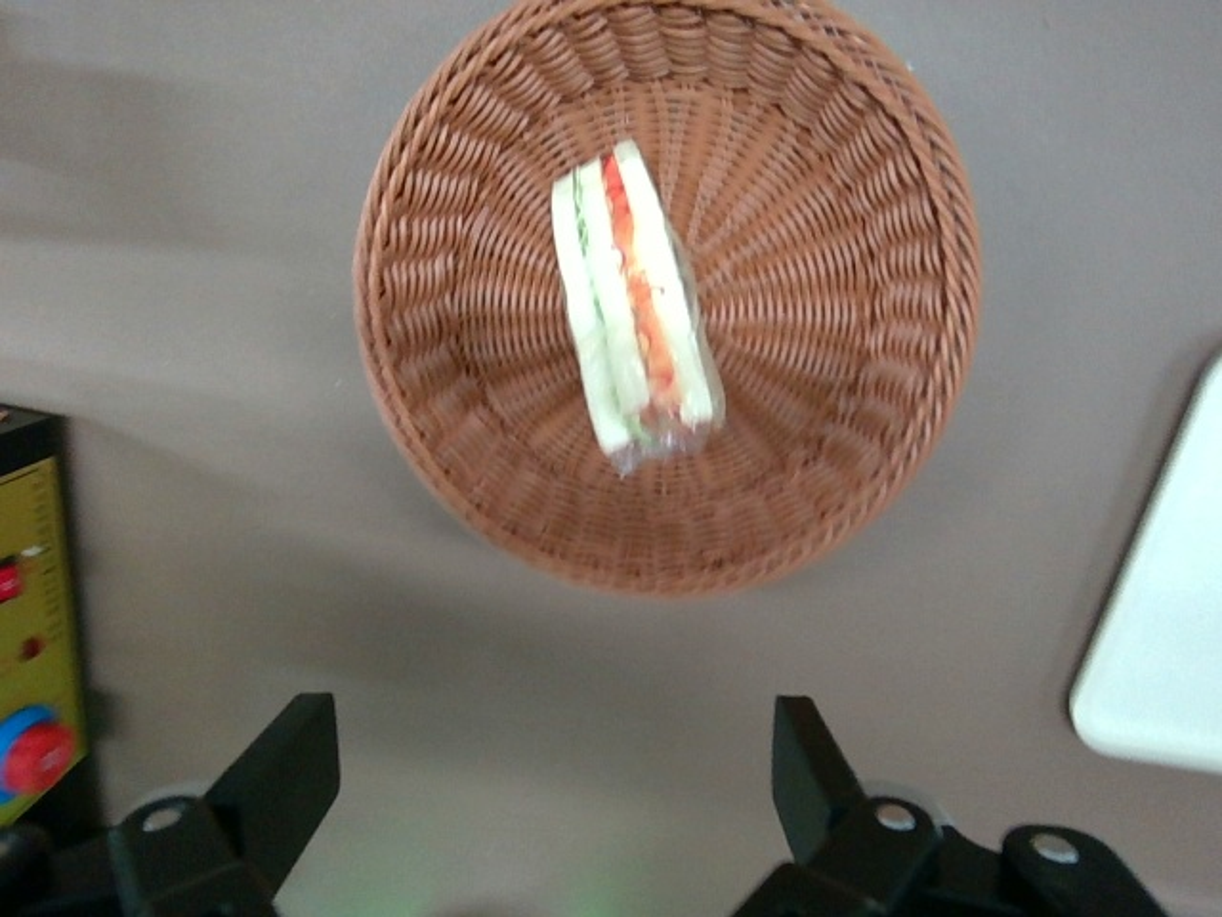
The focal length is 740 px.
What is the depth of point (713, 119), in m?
0.355
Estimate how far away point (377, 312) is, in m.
0.357
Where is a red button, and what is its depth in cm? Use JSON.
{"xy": [37, 759], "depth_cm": 45.3}
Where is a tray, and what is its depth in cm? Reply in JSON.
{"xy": [1163, 631], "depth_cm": 43.8}
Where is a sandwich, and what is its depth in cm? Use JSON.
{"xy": [634, 314], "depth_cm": 30.2}
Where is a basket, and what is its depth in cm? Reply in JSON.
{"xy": [841, 381], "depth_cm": 39.1}
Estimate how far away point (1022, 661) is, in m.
0.455
